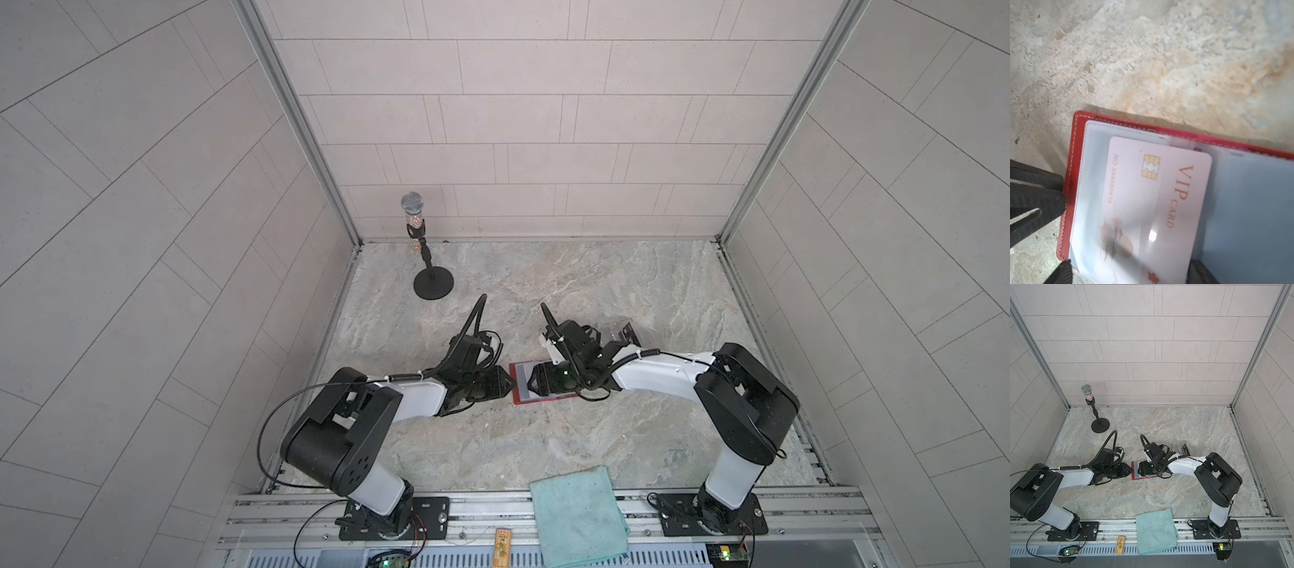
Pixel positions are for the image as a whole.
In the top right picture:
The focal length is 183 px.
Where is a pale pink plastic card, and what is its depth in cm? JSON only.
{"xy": [1159, 206], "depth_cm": 9.8}
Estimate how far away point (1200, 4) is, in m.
0.089
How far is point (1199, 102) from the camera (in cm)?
9.3
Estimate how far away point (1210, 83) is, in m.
0.090
